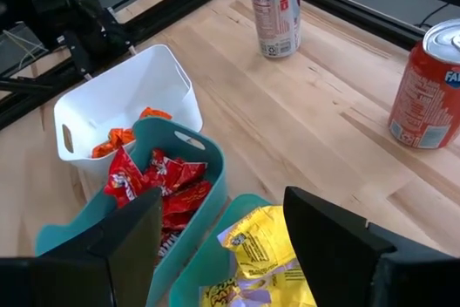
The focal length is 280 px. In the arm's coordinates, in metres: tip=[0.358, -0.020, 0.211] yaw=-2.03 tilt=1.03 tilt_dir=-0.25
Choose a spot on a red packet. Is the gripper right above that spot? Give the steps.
Red packet: pixel (126, 185)
Where the gripper would land: (279, 290)
Error right in the picture: about -0.155 m
Error up in the picture: about 0.115 m
Picture right, in the arm's axes = (cos(yaw), sin(yaw)) = (cos(-2.03), sin(-2.03)) = (-0.443, -0.896)
Picture up, in the arm's axes = (-sin(yaw), cos(yaw)) = (0.896, -0.443)
Move = error right * picture right + error up * picture up = -0.155 * (-0.443, -0.896) + 0.115 * (0.896, -0.443) = (0.172, 0.088) m
New position = tip + move = (0.358, -0.020) + (0.172, 0.088) = (0.530, 0.068) m
Distance to move = sqrt(0.172^2 + 0.088^2) = 0.193 m
Lined up (within 0.02 m)? 0.193 >= 0.02, so no
